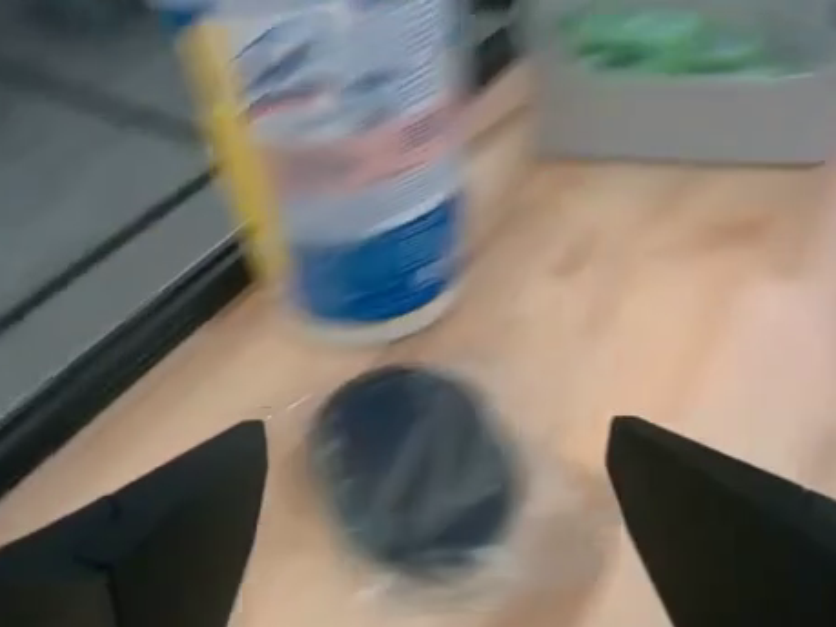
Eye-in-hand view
According to the camera on the gripper, do we move up or down to point at the canister located at 343,166?
A: down
B: up
Answer: B: up
How far sideways must you move the gripper to be aligned with the canister located at 343,166?
A: 3 cm left
B: 3 cm right
Answer: A: 3 cm left
In the direction the fingers point, how far is the canister located at 343,166 ahead of the jaws?
A: 23 cm
B: 13 cm
C: 7 cm
Answer: B: 13 cm
